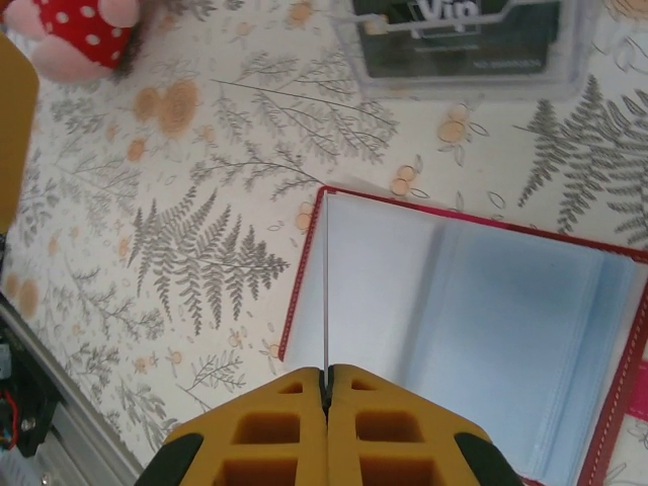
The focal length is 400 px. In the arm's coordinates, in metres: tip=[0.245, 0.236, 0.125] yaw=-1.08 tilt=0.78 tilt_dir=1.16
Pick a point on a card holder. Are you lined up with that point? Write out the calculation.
Card holder: at (502, 326)
Spot straight below the gripper: (448, 341)
Offset right in the picture ≈ 0.023 m
Offset up in the picture ≈ 0.007 m
Picture right, in the arm's axes = (cos(yaw), sin(yaw)) = (cos(-1.08), sin(-1.08)) = (0.471, -0.882)
Picture up, in the arm's axes = (-sin(yaw), cos(yaw)) = (0.882, 0.471)
Move = offset right × picture right + offset up × picture up = 0.023 × (0.471, -0.882) + 0.007 × (0.882, 0.471) = (0.017, -0.017) m
Goal = tip + move = (0.245, 0.236) + (0.017, -0.017) = (0.262, 0.219) m
Length of the move = √(0.017² + (-0.017)²) = 0.024 m
Lined up (within 0.02 m)? 0.024 ≥ 0.02, so no
